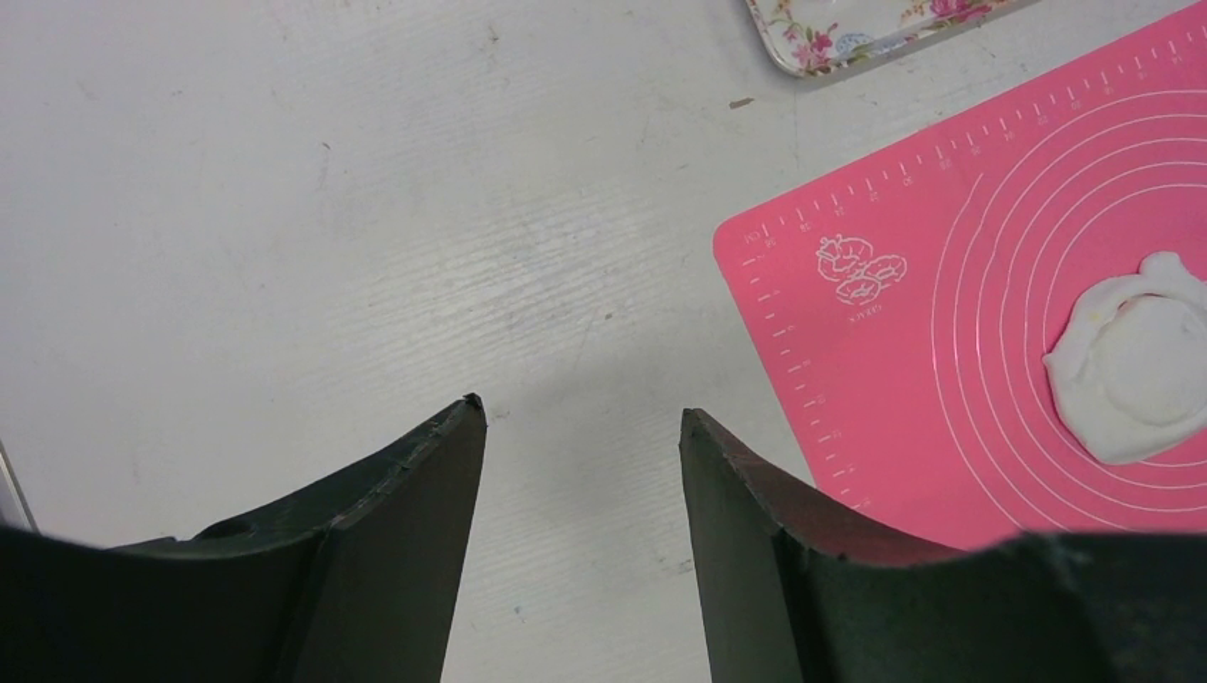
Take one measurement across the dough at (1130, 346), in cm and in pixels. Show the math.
Real size ~ 9.1 cm
Edges: (1097, 284), (1181, 440)
Size in the image = sqrt((1181 - 1097)**2 + (440 - 284)**2) = 177 px
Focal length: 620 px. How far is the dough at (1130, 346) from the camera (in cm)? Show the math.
Depth = focal length * real size / size in the image = 620 * 9.1 / 177 = 31.9 cm
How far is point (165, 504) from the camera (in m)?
0.297
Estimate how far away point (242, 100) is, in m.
0.292
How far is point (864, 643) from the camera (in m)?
0.052
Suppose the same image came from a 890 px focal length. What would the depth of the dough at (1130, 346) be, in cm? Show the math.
Depth = focal length * real size / size in the image = 890 * 9.1 / 177 = 45.8 cm
